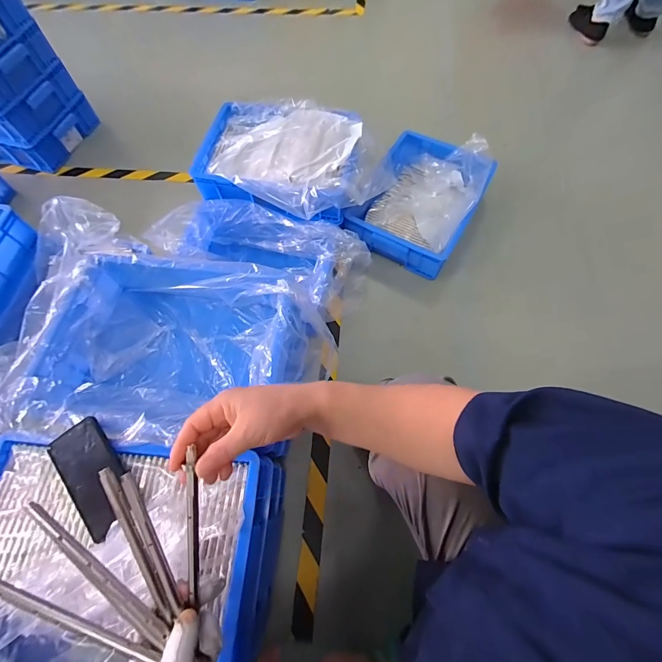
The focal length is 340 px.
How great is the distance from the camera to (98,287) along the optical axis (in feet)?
2.160

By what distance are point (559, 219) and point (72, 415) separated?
52.79 inches

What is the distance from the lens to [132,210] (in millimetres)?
1189

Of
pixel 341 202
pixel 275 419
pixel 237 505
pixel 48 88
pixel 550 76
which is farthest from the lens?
pixel 550 76

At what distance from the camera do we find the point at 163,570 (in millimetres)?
291

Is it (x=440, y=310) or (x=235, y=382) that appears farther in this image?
(x=440, y=310)

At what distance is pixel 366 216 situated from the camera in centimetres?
104.4

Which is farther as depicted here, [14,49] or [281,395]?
[14,49]

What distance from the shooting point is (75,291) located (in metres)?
0.616

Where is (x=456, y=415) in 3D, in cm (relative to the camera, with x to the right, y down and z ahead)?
(11.6, 7.9, 31.7)

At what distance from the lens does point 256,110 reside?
0.985 metres

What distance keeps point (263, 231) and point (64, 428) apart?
2.144 ft

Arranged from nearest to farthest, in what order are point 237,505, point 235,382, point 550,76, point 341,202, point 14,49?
point 237,505 → point 235,382 → point 341,202 → point 14,49 → point 550,76

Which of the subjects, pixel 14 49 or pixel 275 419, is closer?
pixel 275 419

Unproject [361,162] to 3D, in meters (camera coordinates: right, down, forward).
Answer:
(0.083, -0.453, 0.919)

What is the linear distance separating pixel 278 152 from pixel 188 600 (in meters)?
0.932

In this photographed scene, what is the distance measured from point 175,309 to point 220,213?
0.349 metres

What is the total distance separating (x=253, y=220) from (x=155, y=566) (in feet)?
2.691

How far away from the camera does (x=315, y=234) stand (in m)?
0.889

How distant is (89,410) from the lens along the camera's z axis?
0.532m

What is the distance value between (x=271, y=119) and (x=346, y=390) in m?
0.916

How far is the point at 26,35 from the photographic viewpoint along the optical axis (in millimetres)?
1005

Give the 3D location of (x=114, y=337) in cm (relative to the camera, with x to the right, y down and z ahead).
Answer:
(-43.2, 1.2, 68.1)
